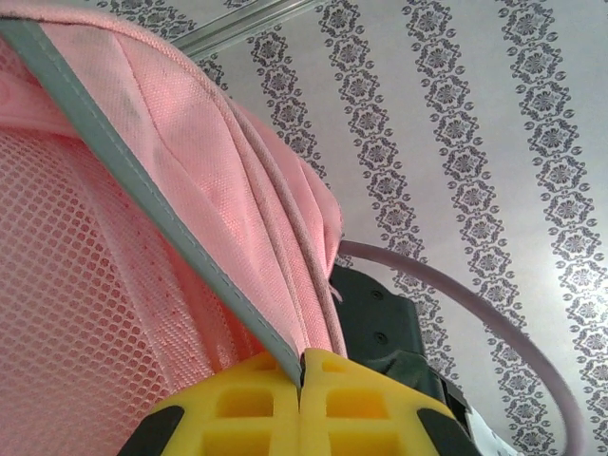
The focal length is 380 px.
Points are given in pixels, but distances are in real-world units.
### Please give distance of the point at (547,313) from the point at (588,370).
12.6 cm

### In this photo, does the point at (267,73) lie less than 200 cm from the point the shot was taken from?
yes

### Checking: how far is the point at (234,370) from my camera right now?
7.7 cm

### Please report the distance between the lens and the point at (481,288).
66.6 cm

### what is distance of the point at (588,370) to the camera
64.8 cm

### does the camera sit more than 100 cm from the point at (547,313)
no

